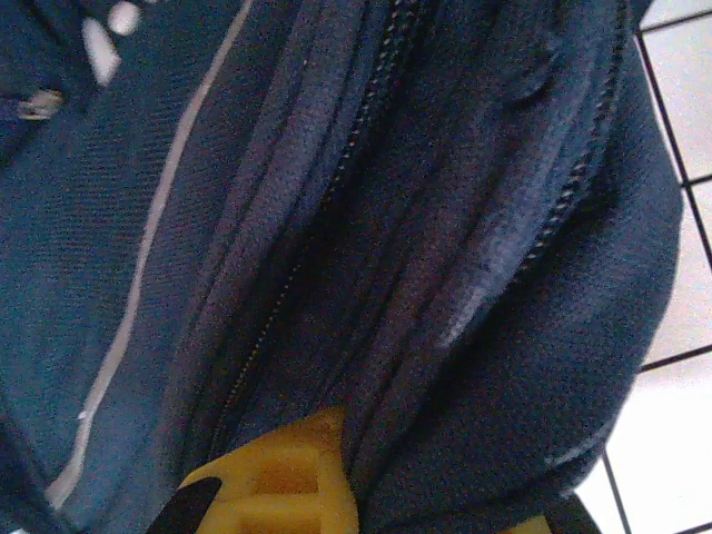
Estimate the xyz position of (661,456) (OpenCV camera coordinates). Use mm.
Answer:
(186, 113, 263)

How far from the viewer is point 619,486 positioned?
26.2 centimetres

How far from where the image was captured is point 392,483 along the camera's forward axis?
0.207ft

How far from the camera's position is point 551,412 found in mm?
61

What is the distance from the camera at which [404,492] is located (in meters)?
0.061

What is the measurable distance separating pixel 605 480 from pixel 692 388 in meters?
0.077

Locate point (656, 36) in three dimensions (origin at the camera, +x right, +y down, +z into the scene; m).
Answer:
(0.191, -0.147, 0.275)

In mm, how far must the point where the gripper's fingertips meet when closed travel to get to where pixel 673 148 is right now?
290

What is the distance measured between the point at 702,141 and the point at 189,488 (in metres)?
0.340

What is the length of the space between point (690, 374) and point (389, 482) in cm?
28.7

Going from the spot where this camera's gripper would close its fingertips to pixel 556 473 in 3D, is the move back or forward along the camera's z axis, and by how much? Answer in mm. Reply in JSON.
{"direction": "back", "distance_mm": 34}

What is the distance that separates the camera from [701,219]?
271 millimetres

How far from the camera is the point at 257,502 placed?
0.192 feet

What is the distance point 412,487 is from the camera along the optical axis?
61 millimetres

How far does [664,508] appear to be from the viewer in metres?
0.262

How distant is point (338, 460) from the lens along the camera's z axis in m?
0.069

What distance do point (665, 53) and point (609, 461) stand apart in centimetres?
25.5

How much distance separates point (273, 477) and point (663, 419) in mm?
286

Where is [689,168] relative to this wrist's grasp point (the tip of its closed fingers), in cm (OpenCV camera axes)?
(20.8, -9.7, 17.8)

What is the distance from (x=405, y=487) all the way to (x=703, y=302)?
29.4 cm

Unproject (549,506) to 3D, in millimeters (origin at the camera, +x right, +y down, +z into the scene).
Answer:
(26, 31, 57)

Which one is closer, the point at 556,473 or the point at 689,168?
the point at 556,473
